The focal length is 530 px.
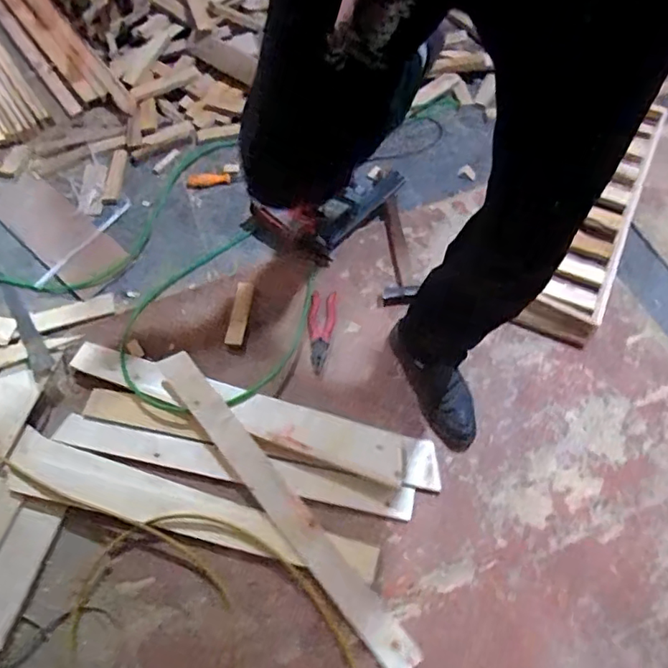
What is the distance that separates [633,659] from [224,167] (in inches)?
52.31

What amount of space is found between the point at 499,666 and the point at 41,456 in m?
0.901

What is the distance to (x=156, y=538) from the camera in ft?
3.113

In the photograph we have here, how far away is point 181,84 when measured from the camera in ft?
4.809

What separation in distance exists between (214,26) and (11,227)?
2.525ft

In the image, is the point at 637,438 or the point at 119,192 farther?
the point at 119,192

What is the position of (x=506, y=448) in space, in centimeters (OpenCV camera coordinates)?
(33.5, 22.2, 103.9)

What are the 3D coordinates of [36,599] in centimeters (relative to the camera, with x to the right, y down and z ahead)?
(-52.1, 46.4, 90.4)

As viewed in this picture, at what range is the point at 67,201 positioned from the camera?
4.256ft

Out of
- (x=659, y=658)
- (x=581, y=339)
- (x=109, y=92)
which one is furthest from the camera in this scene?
(x=109, y=92)

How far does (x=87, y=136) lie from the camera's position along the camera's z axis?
1.389 meters

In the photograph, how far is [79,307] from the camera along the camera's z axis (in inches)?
45.91

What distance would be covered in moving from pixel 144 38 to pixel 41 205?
0.591 meters

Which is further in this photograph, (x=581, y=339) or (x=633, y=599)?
(x=581, y=339)

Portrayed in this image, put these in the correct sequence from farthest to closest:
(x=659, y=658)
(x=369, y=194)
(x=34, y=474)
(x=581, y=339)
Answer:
(x=369, y=194) > (x=581, y=339) > (x=34, y=474) > (x=659, y=658)

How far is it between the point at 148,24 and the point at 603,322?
4.664 feet

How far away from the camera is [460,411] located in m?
1.054

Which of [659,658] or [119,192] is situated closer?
[659,658]

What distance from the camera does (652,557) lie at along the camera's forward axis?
3.101 feet

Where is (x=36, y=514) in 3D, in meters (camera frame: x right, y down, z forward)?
(-0.556, 0.338, 0.971)

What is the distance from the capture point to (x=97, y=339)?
1.125 meters

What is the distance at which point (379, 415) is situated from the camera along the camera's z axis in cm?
107.4

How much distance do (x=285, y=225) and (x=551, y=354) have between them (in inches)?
25.55
